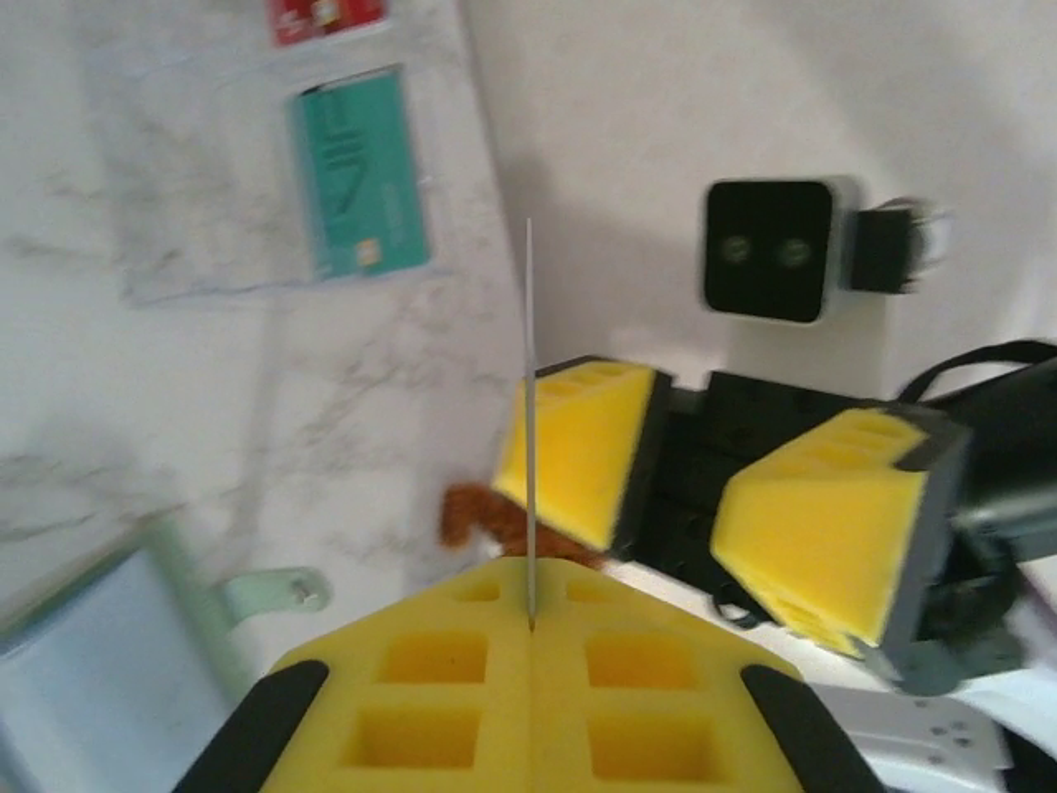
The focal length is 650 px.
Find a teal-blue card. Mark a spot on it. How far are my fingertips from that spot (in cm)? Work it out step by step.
Where the fingertips would meet: pixel (532, 595), depth ≈ 9.5 cm
Teal-blue card: pixel (350, 123), depth ≈ 28.7 cm
Ahead = object depth − fingertip depth = 28.7 − 9.5 = 19.2 cm
Right of the fingertips ≈ -7.9 cm
Down from the fingertips ≈ -15.0 cm
Straight-line distance = √(ahead² + right² + down²) = √(19.2² + (-7.9)² + (-15.0)²) = 25.6 cm
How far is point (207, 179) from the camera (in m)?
0.305
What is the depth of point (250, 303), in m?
0.321
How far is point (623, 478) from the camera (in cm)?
19.3
